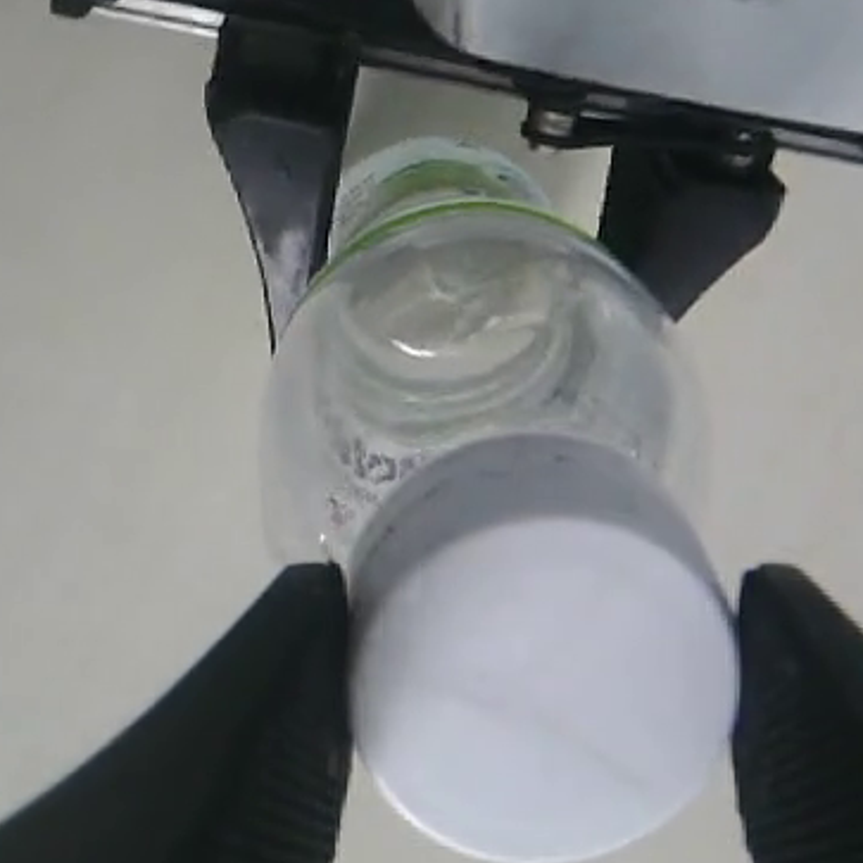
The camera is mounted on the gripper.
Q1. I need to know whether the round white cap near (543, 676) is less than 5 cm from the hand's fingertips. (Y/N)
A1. Y.

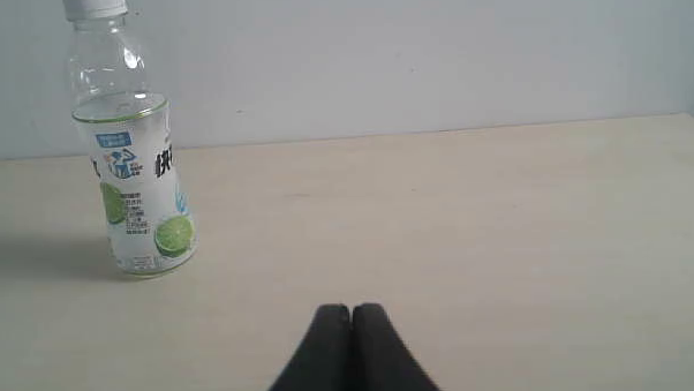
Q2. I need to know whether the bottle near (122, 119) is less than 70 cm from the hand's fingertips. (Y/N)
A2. Y.

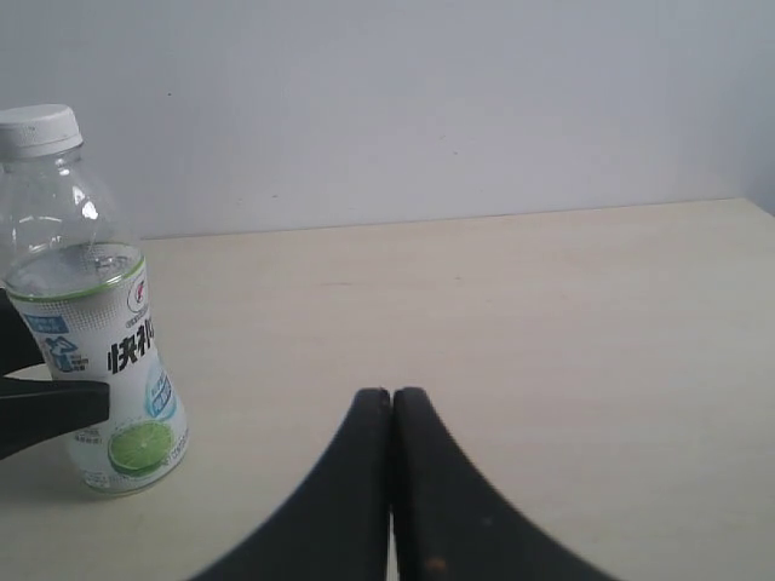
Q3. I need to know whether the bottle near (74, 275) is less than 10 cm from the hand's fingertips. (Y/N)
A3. N.

